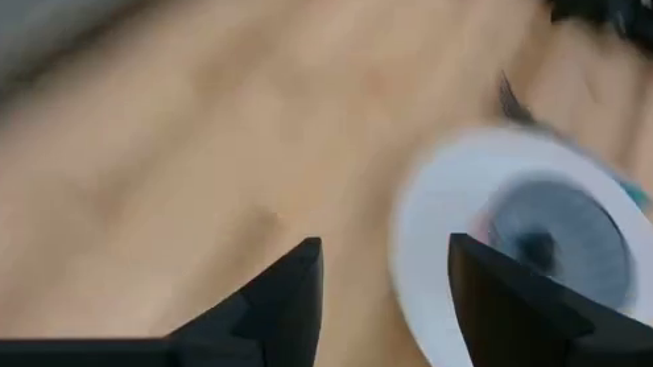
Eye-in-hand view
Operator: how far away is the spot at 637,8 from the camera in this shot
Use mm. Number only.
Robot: 541
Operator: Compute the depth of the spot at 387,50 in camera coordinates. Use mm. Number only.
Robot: 420
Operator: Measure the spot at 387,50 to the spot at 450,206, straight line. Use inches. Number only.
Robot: 6.6
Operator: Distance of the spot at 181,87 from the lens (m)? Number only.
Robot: 0.348
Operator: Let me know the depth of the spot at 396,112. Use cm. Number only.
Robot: 39.3
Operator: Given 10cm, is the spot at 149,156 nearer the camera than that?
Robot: No
